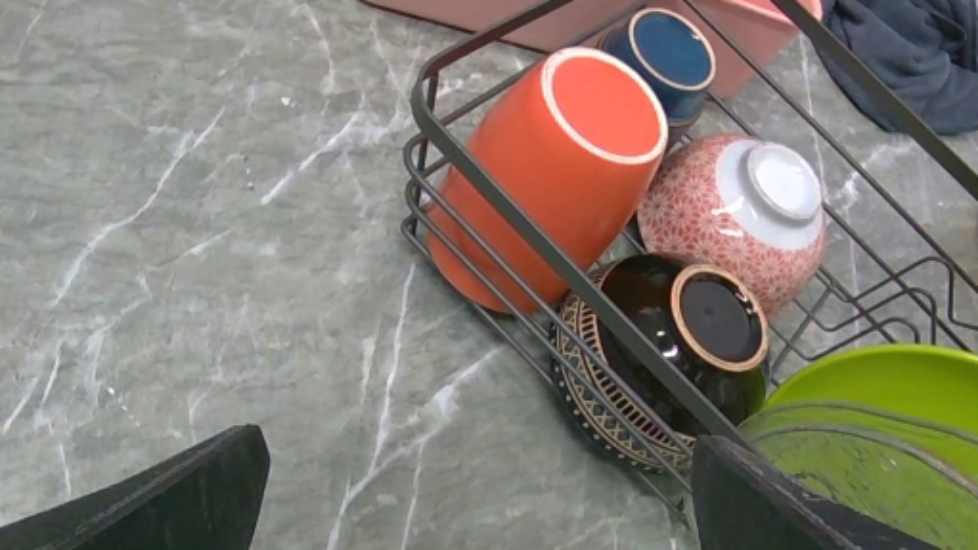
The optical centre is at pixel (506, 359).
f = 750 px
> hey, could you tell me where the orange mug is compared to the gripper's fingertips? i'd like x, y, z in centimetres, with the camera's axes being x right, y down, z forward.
3.0, -9.9, 13.1
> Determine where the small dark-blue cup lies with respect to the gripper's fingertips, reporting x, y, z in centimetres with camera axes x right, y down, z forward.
7.8, -17.2, 21.4
